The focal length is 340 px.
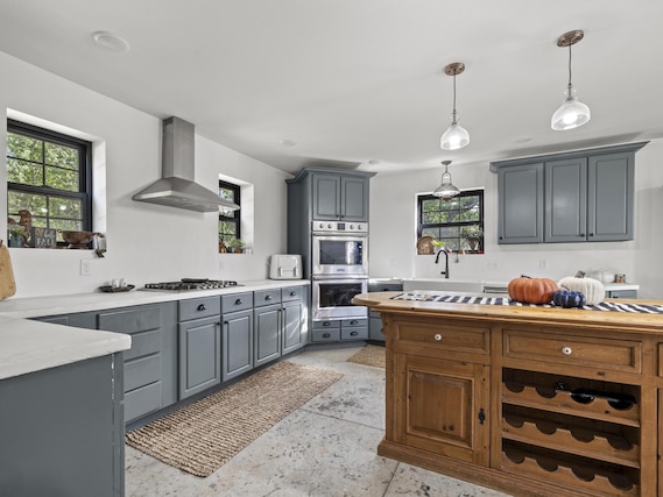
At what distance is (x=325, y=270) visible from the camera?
14.5ft

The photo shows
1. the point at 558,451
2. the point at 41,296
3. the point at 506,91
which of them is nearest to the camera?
the point at 558,451

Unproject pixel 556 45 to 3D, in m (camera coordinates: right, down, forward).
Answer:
(1.32, -1.20, 2.07)

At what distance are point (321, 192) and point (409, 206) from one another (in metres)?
1.38

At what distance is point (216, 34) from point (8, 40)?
1.22m

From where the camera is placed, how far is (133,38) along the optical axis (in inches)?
76.5

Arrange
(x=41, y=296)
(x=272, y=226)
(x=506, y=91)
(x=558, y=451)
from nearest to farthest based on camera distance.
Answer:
(x=558, y=451)
(x=41, y=296)
(x=506, y=91)
(x=272, y=226)

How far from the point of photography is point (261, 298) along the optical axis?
3461 mm

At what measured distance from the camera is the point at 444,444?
188 cm

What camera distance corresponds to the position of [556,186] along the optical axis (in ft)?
12.7

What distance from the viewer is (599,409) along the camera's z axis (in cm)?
161

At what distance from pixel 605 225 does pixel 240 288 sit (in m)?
3.81

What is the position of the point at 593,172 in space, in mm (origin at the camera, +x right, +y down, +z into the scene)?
(2775, -803, 3734)

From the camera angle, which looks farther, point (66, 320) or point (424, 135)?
point (424, 135)

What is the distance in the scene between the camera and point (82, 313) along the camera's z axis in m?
1.96

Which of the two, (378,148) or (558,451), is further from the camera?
(378,148)

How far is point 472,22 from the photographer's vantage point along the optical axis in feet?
6.11

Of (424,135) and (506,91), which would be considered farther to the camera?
(424,135)

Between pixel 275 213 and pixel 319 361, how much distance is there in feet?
6.64

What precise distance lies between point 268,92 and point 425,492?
2.74m

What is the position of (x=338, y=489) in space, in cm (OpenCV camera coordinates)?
(3, 123, 176)

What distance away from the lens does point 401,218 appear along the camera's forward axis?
5.08 meters

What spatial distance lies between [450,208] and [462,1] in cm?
336
